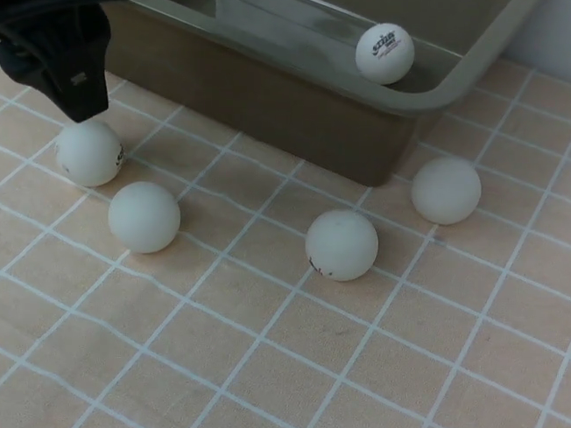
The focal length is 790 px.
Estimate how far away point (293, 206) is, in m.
0.48
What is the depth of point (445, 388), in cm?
40.5
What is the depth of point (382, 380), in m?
0.41
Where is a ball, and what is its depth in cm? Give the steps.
Position in the image: (340, 234)
Edge pixels: (306, 245), (377, 245)
Apparent size = 377 - 306 = 71 px
Actual size ≈ 3.9 cm
Distance from the camera = focal length · actual size / apparent size = 790 · 3.9 / 71 = 43.4 cm
